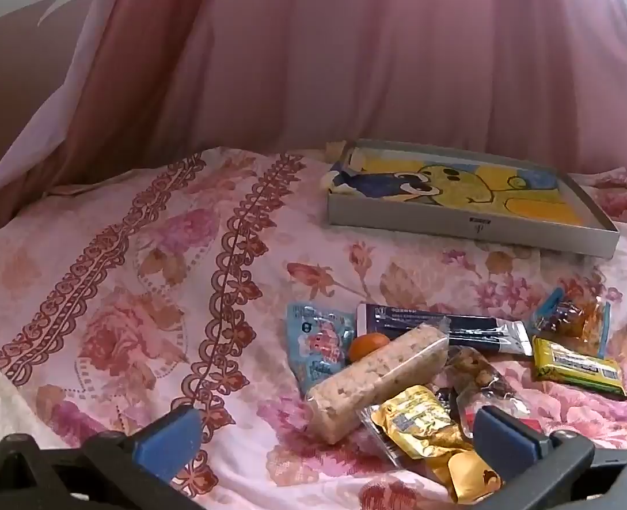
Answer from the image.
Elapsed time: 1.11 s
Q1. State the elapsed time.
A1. 1.11 s

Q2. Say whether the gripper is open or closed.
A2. Open

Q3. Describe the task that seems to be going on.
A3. The gripper seems to be reaching to pick up items from a pile of snacks and packets.

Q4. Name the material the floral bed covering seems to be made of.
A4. Fabric

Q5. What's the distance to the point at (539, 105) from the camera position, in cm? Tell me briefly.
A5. Estimated at 70.8 centimetres.

